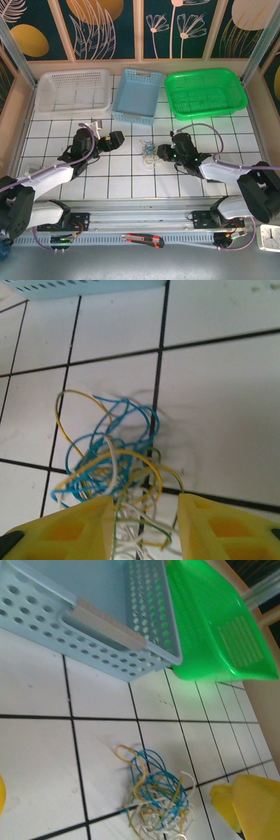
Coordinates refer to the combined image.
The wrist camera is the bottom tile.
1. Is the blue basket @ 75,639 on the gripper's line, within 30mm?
No.
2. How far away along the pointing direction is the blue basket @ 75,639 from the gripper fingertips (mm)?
168mm.
